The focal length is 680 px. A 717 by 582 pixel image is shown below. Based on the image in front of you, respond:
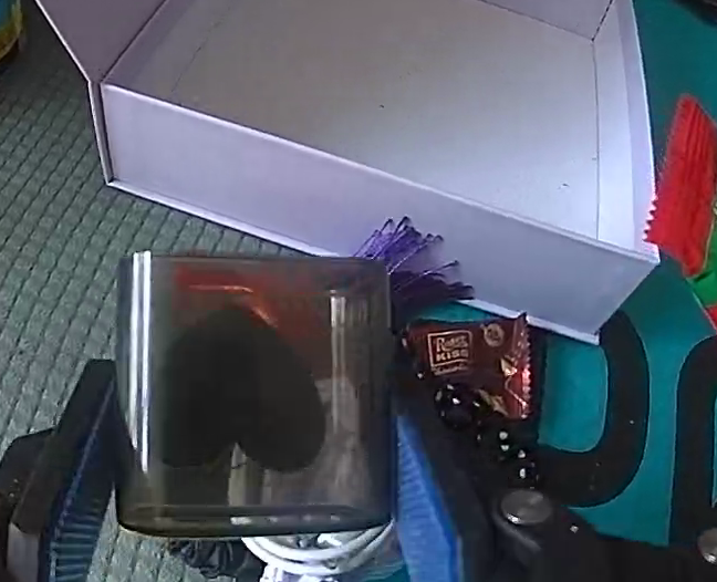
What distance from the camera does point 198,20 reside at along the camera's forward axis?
35.9cm

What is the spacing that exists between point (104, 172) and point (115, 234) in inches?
1.31

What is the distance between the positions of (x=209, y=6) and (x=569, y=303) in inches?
10.20

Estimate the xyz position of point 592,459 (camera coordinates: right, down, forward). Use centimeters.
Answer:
(11.3, 8.2, 30.7)

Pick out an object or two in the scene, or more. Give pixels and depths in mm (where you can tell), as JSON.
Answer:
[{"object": "open white box", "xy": [403, 96], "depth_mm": 390}, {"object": "smoky clear box", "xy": [253, 390]}]

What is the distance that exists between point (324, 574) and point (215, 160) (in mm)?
180

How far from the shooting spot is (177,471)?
3.97 inches

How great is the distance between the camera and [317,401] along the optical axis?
0.353 ft

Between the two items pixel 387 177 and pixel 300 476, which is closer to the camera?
pixel 300 476

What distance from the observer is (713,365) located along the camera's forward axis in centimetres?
35.1

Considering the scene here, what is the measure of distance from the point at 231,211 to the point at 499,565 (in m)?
0.26

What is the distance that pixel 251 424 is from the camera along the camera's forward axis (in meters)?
0.10

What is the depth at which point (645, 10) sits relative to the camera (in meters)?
0.53

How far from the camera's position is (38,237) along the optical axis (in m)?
0.30

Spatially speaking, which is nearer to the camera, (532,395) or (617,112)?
(532,395)

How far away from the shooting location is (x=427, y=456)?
9.5cm

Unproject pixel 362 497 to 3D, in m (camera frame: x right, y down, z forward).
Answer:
(0.001, 0.034, 0.107)

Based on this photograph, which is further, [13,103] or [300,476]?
[13,103]
